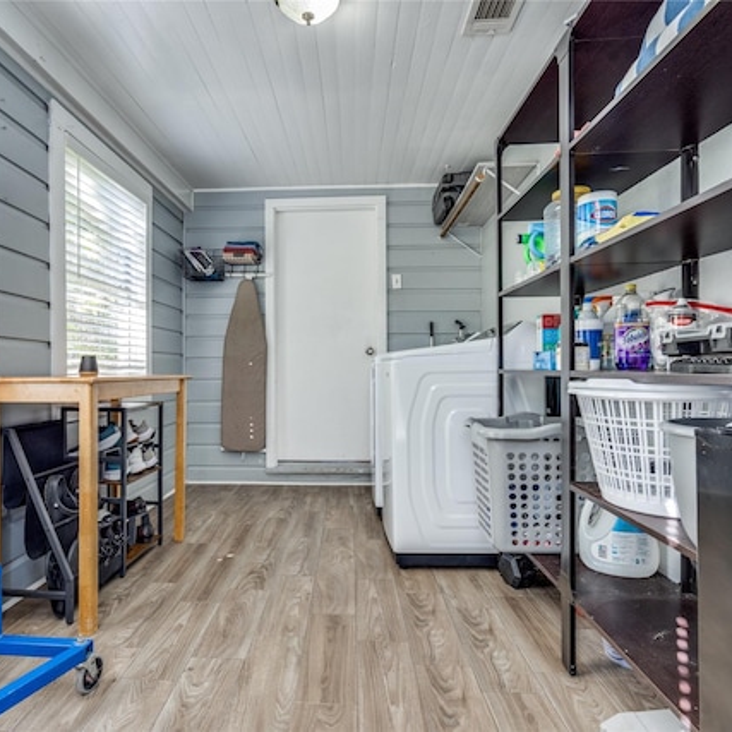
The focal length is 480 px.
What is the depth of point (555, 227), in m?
1.540
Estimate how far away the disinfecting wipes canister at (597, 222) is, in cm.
128.4
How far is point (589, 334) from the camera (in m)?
1.379
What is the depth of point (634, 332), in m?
1.235
